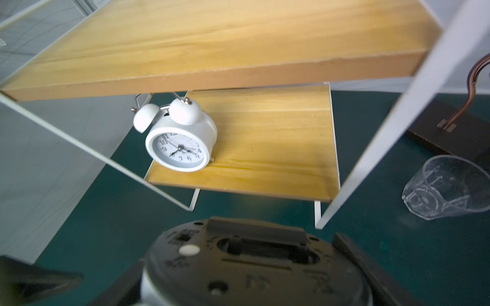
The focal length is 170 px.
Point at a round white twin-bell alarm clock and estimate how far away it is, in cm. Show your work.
Position in the image: (181, 138)
Opposite edges: (164, 106), (198, 169)
Apparent size = sqrt((198 - 164)**2 + (169 - 106)**2) = 72 px
True size ~ 8.9 cm
Distance from the camera = focal length * true size / apparent size = 170 * 8.9 / 72 = 21.0 cm
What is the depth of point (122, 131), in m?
0.64
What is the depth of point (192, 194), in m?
0.44
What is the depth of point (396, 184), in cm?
35.8
